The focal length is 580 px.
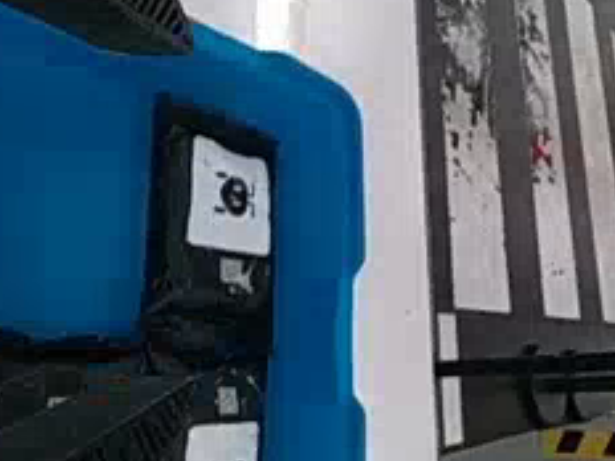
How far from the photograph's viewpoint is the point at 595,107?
3.468m

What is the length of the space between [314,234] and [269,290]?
4.5cm

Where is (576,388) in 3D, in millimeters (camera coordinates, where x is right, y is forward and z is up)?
(1146, 2327, -680)

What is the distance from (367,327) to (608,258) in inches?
124.04

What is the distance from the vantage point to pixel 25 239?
294 mm

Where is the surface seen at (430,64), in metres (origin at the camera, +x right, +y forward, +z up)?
(0.459, 2.086, 0.619)

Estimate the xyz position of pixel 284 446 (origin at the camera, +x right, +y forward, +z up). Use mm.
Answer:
(-12, 353, -129)

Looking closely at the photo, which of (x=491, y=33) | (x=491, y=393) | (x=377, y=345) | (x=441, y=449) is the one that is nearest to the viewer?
(x=377, y=345)

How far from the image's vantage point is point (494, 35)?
253.4cm

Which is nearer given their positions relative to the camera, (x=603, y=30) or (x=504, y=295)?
(x=504, y=295)

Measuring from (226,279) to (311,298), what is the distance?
55mm

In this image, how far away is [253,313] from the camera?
1.175 ft

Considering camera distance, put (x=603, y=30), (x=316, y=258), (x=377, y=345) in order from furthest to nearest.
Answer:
(x=603, y=30), (x=377, y=345), (x=316, y=258)

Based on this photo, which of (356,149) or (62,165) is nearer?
(62,165)

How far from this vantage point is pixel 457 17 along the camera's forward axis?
7.561 feet

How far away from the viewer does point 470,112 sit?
2247mm

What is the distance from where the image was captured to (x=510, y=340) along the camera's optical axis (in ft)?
7.033

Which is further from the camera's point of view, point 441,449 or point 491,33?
point 491,33

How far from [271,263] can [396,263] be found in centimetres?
16.8

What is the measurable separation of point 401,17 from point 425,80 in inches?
60.16

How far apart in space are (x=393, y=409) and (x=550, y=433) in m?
2.048

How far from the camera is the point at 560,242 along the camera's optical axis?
105.16 inches

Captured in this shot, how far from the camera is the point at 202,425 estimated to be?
12.28 inches
